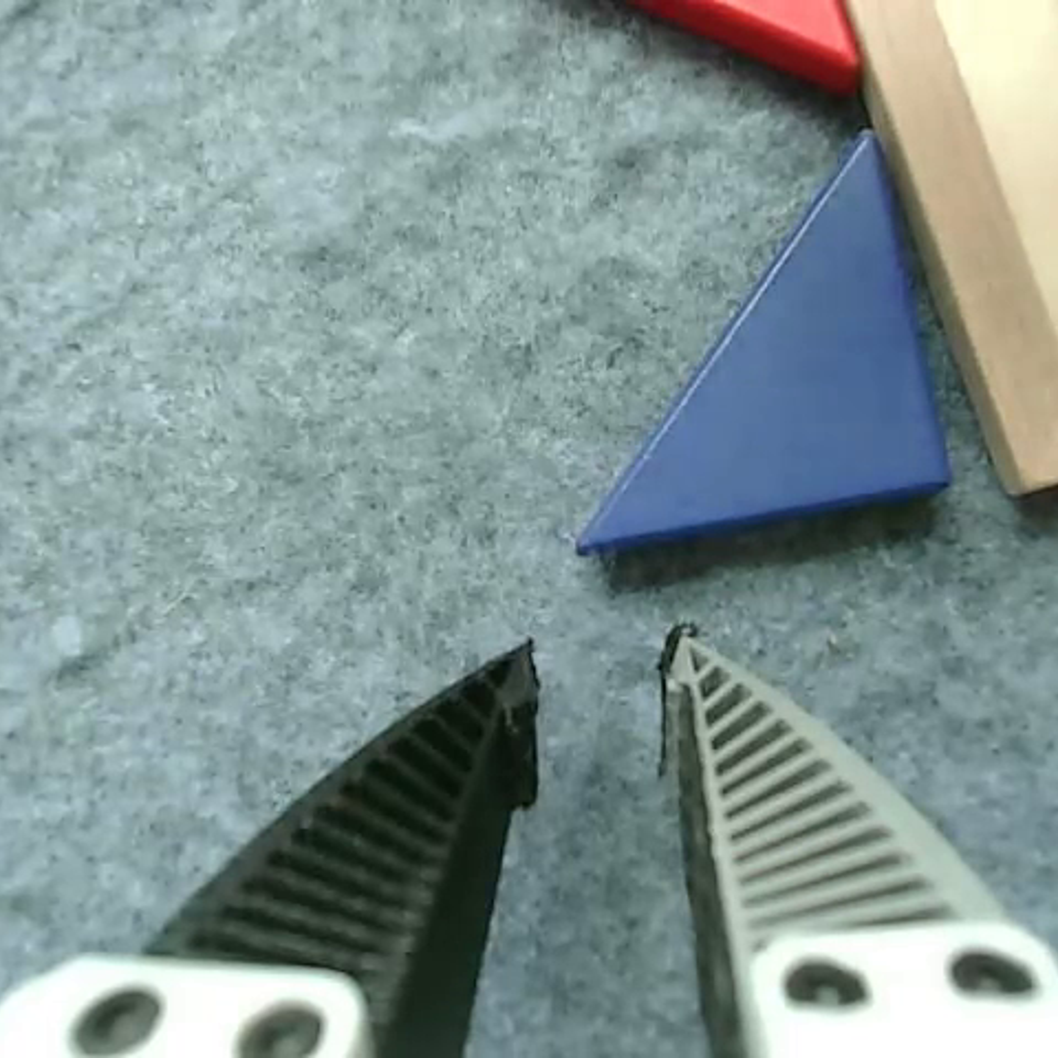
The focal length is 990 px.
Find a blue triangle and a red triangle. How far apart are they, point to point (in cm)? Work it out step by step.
Blue triangle: at (803, 417), depth ≈ 12.5 cm
Red triangle: at (803, 38), depth ≈ 12.9 cm
Difference across the image ≈ 4.9 cm
Depth difference = 12.9 - 12.5 = 0.4 cm
Straight-line distance = sqrt(difference across the image^2 + depth difference^2) = sqrt(4.9^2 + 0.4^2) = 4.9 cm
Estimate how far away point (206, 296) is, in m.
0.149
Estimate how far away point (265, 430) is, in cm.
14.6
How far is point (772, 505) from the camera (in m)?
0.125
